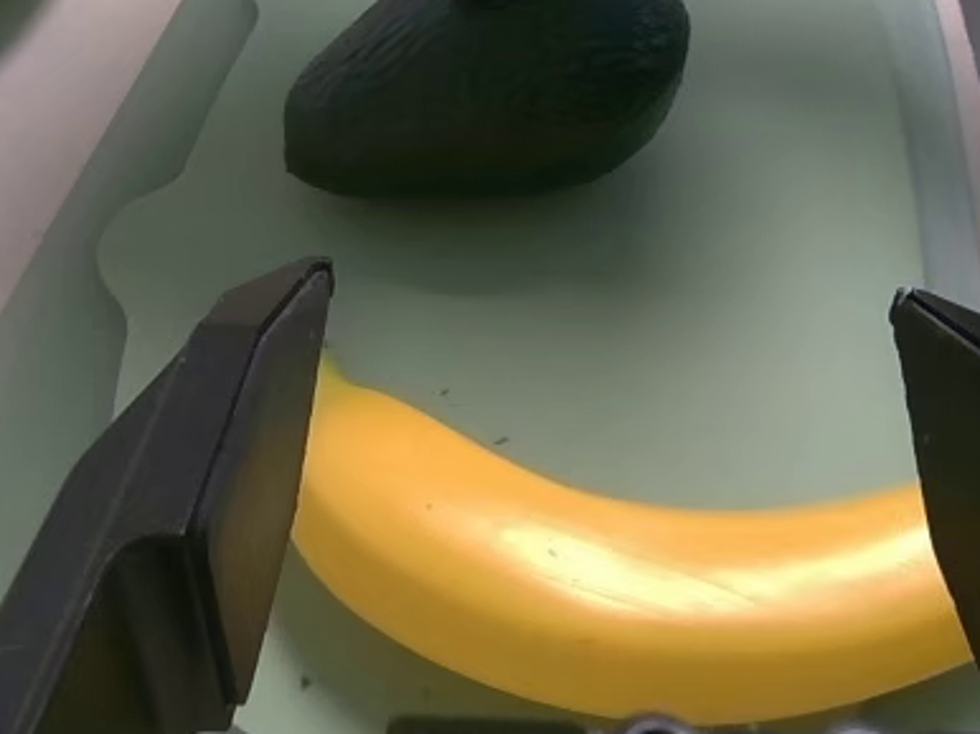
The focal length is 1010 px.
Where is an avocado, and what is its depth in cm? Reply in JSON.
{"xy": [516, 82], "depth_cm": 21.1}
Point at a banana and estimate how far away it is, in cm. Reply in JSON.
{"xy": [585, 603], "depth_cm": 16.7}
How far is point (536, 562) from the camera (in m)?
0.17
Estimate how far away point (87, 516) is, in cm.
8.0
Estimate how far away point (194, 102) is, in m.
0.26
